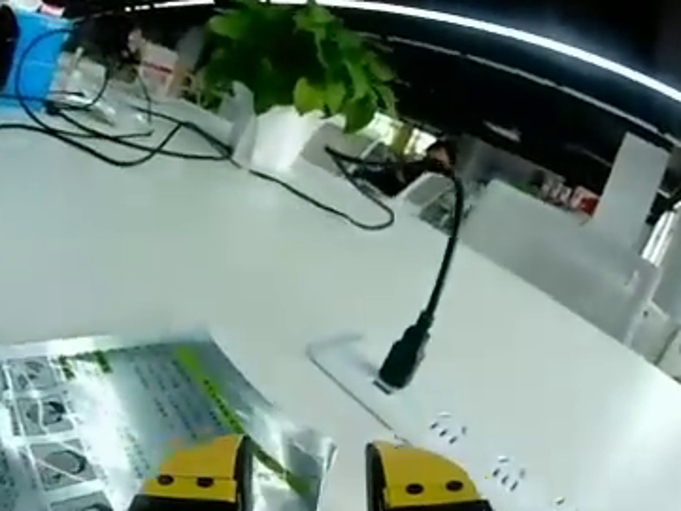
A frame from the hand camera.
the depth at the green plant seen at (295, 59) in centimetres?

56.0

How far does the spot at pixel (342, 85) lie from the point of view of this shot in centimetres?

57.6

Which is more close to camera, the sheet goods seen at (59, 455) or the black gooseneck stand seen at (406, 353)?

sheet goods

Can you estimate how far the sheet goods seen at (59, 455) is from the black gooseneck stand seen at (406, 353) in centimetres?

16.7

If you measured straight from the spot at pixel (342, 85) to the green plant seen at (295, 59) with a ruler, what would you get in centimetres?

8.5

